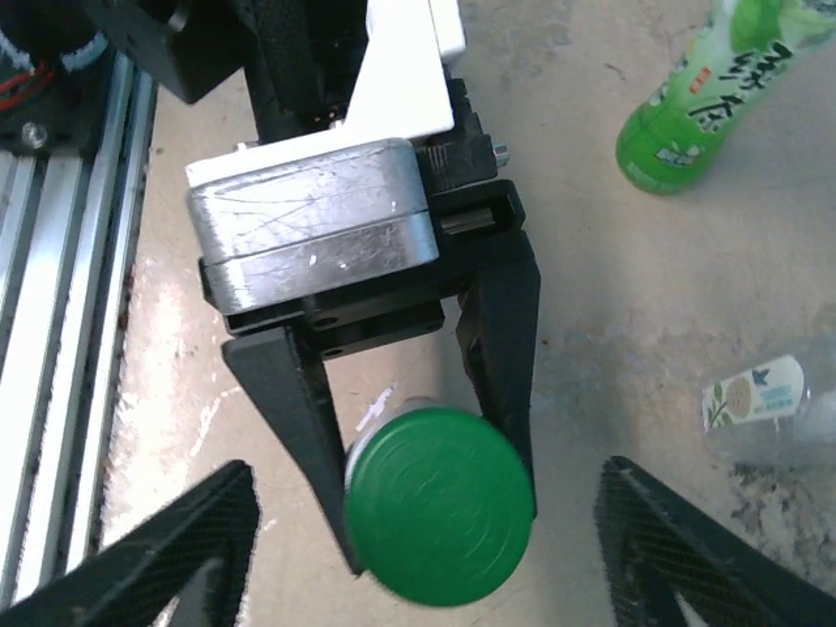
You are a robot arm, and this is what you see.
distance from the green bottle seen at column 750, row 39 to the dark green cap seen at column 439, row 499 is roughly 30.0 centimetres
The dark green cap seen at column 439, row 499 has a width of 3.9 centimetres.
The z-distance from the camera to the dark green cap seen at column 439, row 499 is 10.7 centimetres.
